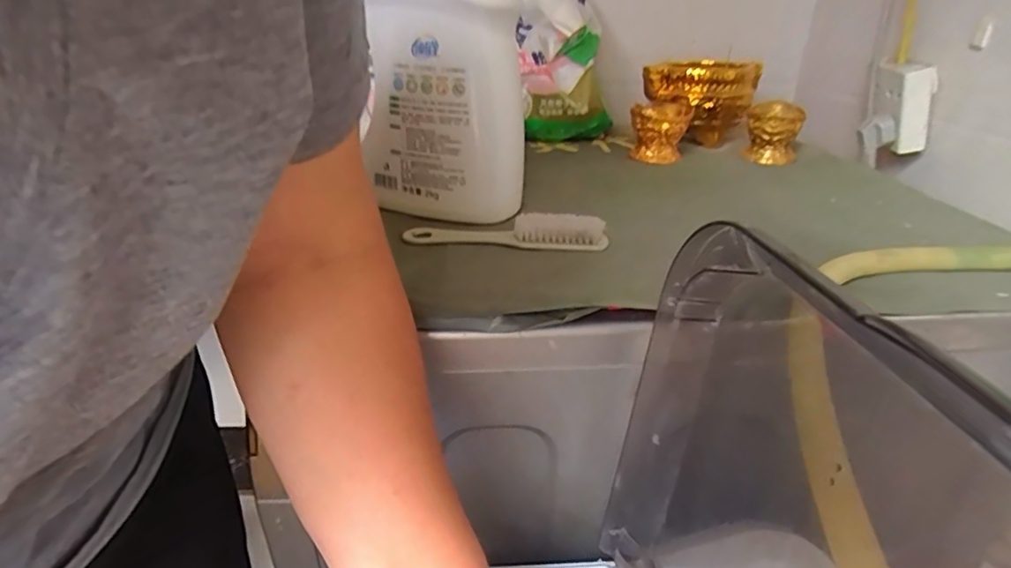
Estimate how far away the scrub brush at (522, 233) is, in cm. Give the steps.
Edge pixels: (404, 231), (608, 238)
Actual size parallel to the image plane ≈ 15.8 cm
Size in pixels = √((608 - 404)² + (238 - 231)²) = 204 px
Focal length ≈ 560 px
Distance from the camera = focal length × actual size / size in pixels = 560 × 15.8 / 204 = 43.4 cm
